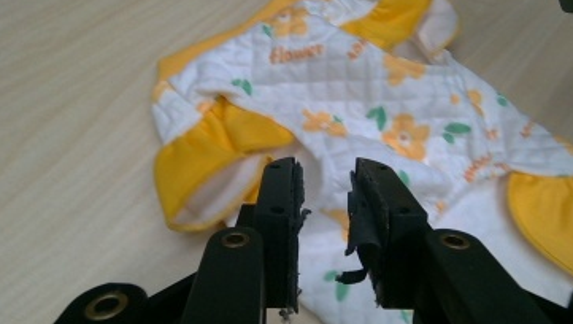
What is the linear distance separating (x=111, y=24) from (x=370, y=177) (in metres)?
0.22

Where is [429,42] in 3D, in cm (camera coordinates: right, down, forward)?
(9.5, -8.0, 22.8)

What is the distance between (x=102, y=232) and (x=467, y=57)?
269mm

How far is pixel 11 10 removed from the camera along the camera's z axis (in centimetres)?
22.9

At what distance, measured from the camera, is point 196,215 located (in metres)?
0.17

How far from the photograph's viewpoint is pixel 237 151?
17.6 centimetres

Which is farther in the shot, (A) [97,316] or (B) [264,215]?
(B) [264,215]

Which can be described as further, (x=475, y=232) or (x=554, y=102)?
(x=554, y=102)

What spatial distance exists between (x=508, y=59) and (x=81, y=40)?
0.30 metres

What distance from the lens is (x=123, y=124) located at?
203 millimetres

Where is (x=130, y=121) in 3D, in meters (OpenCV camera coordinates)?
(-0.091, -0.024, 0.204)

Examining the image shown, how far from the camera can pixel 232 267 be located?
63 millimetres

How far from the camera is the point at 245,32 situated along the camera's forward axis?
20.9cm

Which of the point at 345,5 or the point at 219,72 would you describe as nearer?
the point at 219,72

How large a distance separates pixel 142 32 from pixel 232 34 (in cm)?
6.5

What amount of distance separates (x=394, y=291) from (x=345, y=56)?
5.72 inches

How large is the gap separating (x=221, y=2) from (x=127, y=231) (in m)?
0.17

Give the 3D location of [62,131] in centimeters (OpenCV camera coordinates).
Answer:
(-12.6, -1.7, 19.7)

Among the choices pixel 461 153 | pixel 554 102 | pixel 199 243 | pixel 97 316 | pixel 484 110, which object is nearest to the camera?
pixel 97 316

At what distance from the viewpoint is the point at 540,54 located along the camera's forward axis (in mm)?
266

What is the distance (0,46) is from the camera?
21.6cm

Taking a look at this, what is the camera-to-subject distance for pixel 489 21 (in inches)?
10.87

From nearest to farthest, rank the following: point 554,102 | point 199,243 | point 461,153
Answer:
1. point 199,243
2. point 461,153
3. point 554,102
